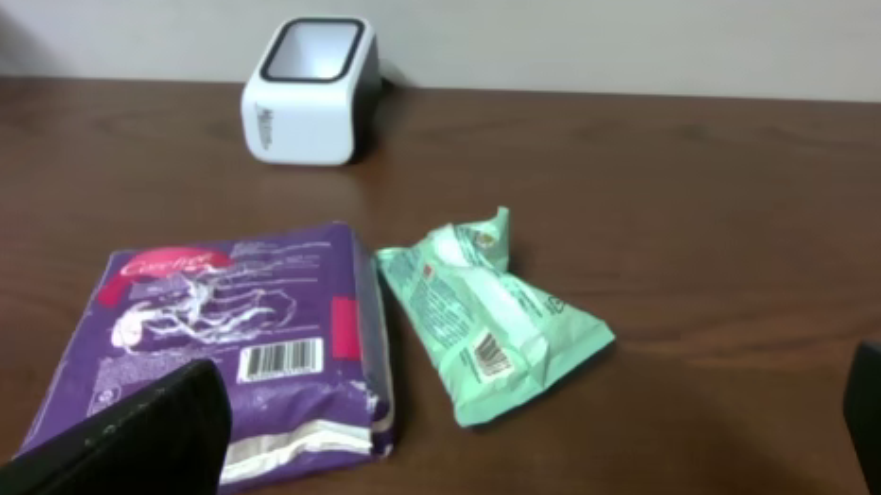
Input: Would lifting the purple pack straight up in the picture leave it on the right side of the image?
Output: No.
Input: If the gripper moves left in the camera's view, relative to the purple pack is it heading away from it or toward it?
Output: Toward it.
